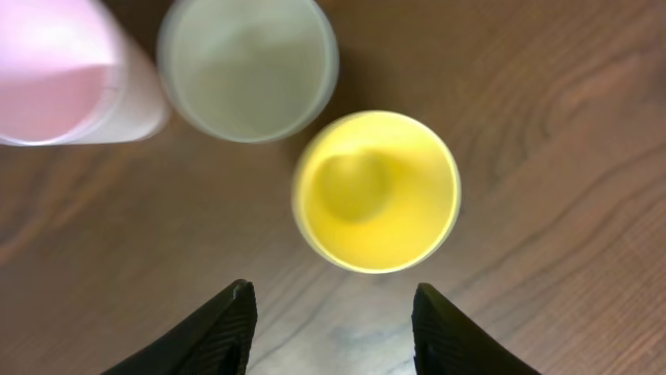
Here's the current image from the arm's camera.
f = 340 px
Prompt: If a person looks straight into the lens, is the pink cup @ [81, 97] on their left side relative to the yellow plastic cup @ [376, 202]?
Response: no

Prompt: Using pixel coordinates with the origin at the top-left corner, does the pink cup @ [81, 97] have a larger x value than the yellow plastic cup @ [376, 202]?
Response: no

